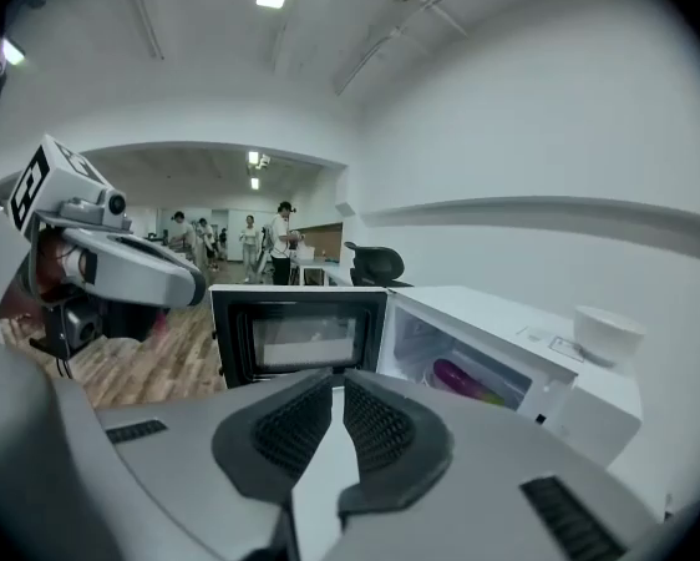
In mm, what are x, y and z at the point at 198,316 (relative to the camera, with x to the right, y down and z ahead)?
(-2221, 530, 2287)

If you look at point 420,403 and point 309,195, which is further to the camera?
point 309,195

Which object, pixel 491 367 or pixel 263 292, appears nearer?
pixel 263 292

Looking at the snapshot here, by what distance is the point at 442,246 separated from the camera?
1552 mm

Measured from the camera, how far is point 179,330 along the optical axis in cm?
180.7

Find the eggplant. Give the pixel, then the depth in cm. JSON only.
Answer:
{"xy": [460, 378], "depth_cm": 36.0}

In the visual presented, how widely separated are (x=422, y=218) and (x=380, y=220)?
2.386 feet

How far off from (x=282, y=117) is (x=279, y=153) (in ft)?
1.566

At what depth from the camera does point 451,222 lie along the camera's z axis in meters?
1.447

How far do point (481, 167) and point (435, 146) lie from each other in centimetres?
52.9

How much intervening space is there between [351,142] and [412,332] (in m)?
2.820

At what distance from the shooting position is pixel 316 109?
1.999m

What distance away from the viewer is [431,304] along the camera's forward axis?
0.314 metres

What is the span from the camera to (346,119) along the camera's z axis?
2216 millimetres

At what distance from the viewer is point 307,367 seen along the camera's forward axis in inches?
15.75

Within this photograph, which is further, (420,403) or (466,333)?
(466,333)

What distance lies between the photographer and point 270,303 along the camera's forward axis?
334 millimetres

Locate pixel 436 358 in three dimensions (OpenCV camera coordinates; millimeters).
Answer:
(255, 228, 506)
